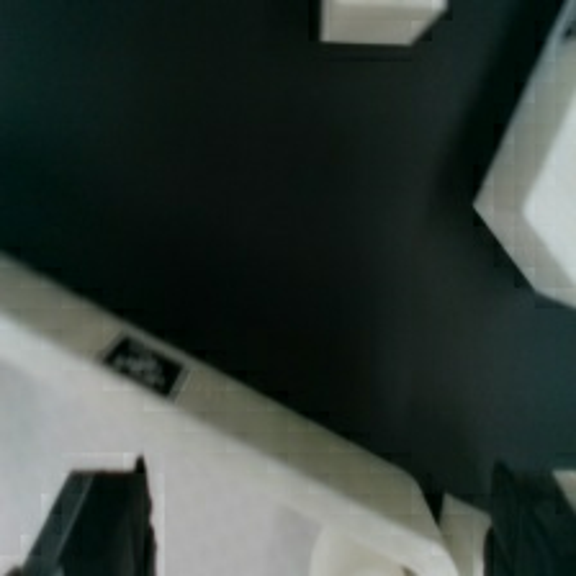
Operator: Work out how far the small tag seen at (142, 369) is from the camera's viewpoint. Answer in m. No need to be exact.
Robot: 0.12 m.
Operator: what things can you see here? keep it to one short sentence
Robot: a few whitish objects on a dark surface, one with a small black marking, and dark gripper fingers at the bottom.
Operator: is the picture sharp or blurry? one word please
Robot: blurry
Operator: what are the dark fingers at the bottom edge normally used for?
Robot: gripping and holding objects
